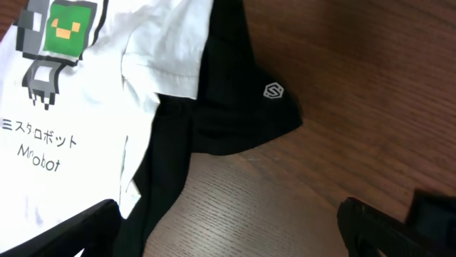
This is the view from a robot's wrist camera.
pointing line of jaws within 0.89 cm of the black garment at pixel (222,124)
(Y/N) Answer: N
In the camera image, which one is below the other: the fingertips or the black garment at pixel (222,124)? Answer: The fingertips
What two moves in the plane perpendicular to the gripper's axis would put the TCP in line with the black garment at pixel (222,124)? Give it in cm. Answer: Left 0.6 cm / down 2.1 cm
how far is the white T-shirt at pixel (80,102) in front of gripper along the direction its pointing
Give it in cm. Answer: About 14.4 cm
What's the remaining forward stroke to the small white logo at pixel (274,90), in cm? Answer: About 14.3 cm
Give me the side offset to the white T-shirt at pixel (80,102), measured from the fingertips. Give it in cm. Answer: Left 14.8 cm
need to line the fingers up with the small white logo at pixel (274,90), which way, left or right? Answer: Right
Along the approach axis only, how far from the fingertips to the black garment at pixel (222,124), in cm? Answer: About 12.8 cm
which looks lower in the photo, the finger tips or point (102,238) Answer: Point (102,238)
